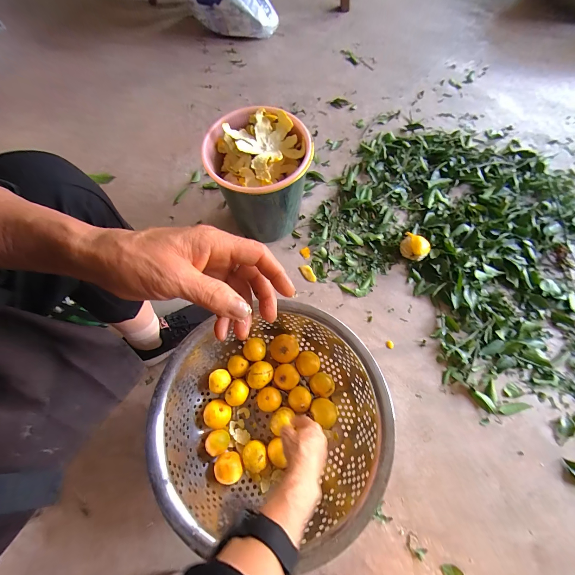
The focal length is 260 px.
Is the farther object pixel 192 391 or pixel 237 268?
pixel 192 391

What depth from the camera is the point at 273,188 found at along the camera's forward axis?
503 mm

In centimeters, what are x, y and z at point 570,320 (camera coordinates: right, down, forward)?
(68.5, 8.0, 64.0)

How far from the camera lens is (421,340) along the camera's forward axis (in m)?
0.634

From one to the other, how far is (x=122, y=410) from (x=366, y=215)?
771mm

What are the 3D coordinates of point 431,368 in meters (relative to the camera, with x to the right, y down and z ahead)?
(0.335, 0.187, 0.614)

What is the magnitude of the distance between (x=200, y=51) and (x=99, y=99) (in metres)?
0.422

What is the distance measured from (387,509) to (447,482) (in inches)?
5.24

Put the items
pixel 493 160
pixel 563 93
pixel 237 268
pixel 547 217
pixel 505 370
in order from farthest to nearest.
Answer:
pixel 563 93
pixel 493 160
pixel 547 217
pixel 505 370
pixel 237 268

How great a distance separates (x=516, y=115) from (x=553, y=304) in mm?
663

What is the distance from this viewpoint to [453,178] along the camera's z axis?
77.8 centimetres

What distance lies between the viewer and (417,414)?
0.578 m

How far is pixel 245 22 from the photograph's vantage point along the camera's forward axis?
1.025 meters

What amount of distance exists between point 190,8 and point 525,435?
1.702 metres

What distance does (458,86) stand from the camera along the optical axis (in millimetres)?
938

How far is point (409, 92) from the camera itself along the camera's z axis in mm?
936

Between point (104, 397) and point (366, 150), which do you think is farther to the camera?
point (366, 150)

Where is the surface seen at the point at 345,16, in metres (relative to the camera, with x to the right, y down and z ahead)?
(0.244, -1.150, 1.123)

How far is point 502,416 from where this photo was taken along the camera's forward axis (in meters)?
0.572

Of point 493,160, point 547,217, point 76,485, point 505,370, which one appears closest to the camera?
point 76,485

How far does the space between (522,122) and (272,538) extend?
127.0 cm

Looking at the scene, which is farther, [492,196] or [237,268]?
[492,196]

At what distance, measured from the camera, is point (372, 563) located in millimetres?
493
